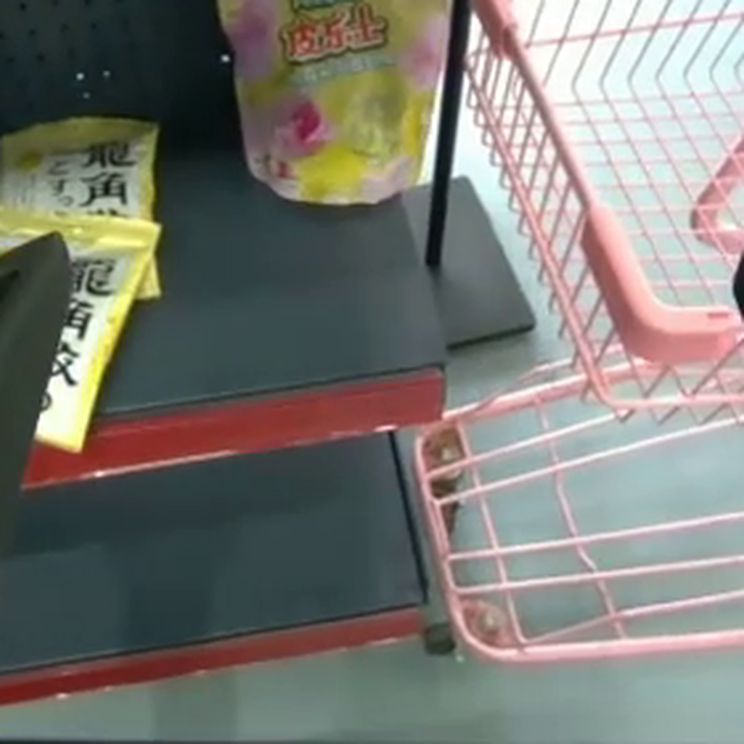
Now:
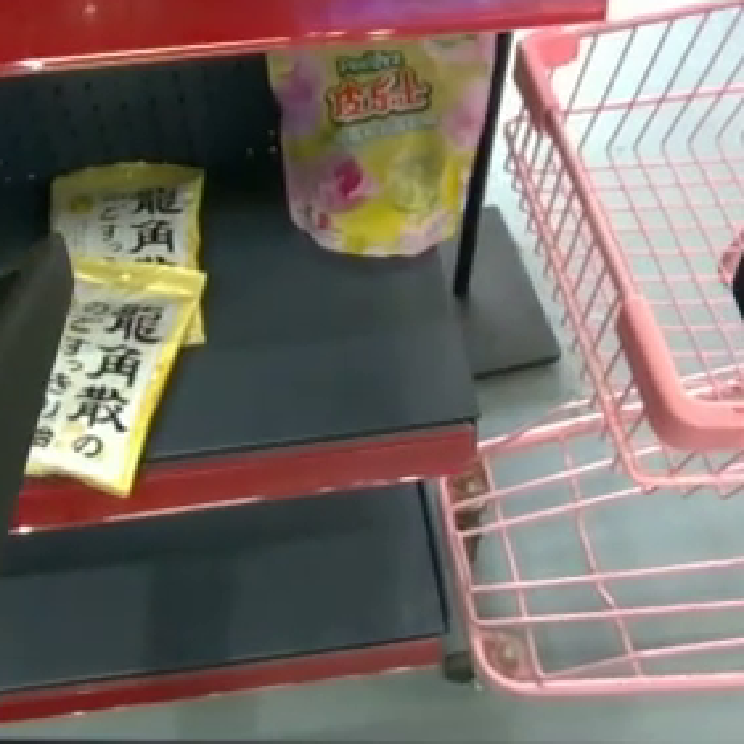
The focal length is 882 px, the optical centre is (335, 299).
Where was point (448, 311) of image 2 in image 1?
[416, 263]
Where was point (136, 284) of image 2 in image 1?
[87, 238]
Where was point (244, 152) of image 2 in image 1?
[200, 107]
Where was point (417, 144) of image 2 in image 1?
[375, 83]
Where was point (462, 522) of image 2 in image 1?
[438, 490]
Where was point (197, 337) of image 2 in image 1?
[152, 290]
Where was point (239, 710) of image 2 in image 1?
[221, 689]
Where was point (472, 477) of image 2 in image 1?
[447, 444]
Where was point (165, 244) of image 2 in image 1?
[118, 197]
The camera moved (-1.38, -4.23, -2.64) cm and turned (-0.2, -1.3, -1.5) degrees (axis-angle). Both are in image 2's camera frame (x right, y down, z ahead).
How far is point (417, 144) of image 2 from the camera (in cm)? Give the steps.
Match in image 1: (375, 83)
Lens distortion: small
With the camera's turn undone = (375, 83) rotated by (0.2, 1.3, 1.5) degrees = (401, 81)
Parallax in y = 81 - 144 = -63 px
Pixels from centre = 81 - 299 = -218 px
Depth = (focal length * move down - pixels from centre * move ahead) / parallax = (882 * (-4.23) - (-218) * (-2.64)) / (-63) = (-3730.86 - 575.52) / (-63) = -4306.38 / (-63) = 68.4 cm
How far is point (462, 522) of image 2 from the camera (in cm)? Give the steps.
Match in image 1: (438, 490)
Lens distortion: small
With the camera's turn undone = (438, 490) rotated by (0.2, 1.3, 1.5) degrees = (453, 490)
Parallax in y = 490 - 522 = -32 px
Pixels from centre = 490 - 299 = 191 px
Depth = (focal length * move down - pixels from centre * move ahead) / parallax = (882 * (-4.23) - 191 * (-2.64)) / (-32) = (-3730.86 - (-504.24)) / (-32) = -3226.62 / (-32) = 100.8 cm
